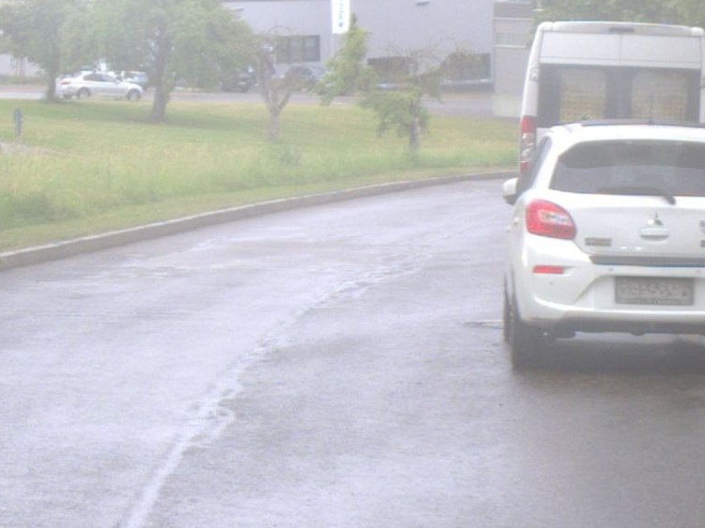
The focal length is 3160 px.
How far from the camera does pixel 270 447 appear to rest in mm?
14666

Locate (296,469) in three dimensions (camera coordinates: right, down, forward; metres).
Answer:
(-0.24, 0.89, 13.84)

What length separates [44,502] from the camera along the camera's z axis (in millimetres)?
12239

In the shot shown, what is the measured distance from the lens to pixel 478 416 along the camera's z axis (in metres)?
15.9

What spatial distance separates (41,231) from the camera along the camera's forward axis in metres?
33.9

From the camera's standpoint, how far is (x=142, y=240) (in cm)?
3419

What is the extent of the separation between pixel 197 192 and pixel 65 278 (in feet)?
51.1

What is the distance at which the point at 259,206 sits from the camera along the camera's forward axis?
4236cm

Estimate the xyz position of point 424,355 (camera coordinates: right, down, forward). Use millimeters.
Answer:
(447, 568, 19797)

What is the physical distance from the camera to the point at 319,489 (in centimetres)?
1298

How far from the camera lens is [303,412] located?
16399mm

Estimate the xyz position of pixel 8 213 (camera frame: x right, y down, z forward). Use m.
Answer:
(-3.66, -0.53, 33.66)

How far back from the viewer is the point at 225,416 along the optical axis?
16.0m

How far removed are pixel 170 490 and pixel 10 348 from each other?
733 centimetres

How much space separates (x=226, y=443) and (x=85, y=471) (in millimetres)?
1486
